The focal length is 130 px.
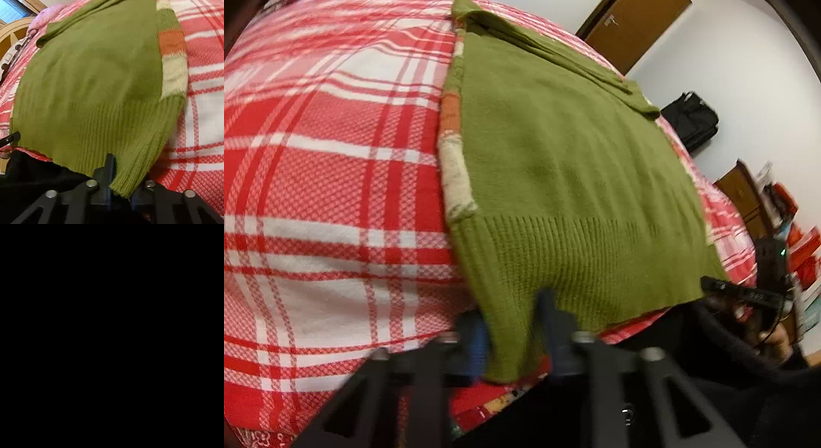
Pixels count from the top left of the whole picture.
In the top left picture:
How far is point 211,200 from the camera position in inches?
2.24

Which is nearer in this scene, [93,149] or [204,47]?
[204,47]

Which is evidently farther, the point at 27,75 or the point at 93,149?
the point at 27,75

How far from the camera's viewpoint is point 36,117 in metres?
0.199

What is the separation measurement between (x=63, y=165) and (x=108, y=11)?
27.8cm

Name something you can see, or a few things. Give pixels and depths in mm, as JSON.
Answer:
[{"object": "sweater", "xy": [96, 71], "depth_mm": 148}]

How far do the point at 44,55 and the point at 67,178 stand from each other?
28.9 centimetres

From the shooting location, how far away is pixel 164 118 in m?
0.094

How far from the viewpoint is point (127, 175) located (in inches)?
3.09

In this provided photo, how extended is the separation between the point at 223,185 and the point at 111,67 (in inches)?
5.87

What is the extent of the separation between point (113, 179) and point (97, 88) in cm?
9.5

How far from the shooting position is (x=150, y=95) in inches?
4.34

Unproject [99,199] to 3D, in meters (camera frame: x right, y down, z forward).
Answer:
(-0.008, 0.051, 0.065)

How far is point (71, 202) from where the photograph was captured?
0.191 feet

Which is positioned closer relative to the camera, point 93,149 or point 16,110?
point 93,149

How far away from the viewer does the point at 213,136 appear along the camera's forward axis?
7.3 centimetres

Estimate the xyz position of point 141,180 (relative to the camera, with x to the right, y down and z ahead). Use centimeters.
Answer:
(2.0, 4.6, 7.8)

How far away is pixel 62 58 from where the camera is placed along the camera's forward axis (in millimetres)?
196
